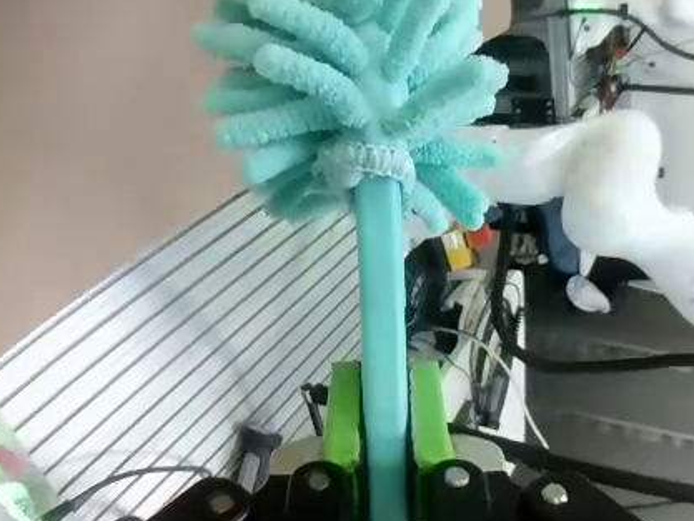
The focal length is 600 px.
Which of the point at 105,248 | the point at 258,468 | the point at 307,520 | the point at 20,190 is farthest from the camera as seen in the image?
the point at 258,468

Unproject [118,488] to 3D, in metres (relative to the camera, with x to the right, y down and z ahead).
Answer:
(-0.244, 0.242, 0.581)

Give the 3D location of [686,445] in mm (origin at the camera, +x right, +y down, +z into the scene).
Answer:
(1732, 965, 2666)

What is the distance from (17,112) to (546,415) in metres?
3.169

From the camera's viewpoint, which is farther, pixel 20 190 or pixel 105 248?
pixel 105 248

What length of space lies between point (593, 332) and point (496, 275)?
2624 mm

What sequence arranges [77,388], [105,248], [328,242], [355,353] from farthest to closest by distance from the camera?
[355,353]
[328,242]
[77,388]
[105,248]

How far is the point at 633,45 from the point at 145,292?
225.8 centimetres

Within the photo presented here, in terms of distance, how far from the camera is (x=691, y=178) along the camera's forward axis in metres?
2.974

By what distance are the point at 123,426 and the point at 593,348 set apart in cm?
321.9

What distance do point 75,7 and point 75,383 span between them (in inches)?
14.07

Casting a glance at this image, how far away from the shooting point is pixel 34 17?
1.028ft

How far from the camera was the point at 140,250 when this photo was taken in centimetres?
41.7

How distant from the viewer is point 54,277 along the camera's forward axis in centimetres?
36.2

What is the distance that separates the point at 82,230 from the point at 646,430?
313.3cm

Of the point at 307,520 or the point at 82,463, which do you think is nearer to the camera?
the point at 307,520

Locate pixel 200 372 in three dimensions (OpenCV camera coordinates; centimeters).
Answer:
(-17.0, 12.9, 67.8)

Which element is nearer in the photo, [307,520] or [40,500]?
[307,520]

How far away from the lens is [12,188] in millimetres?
328

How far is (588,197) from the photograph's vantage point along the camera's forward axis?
696mm

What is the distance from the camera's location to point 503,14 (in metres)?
0.874

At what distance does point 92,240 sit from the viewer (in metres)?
0.383

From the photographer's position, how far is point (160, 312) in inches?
24.44
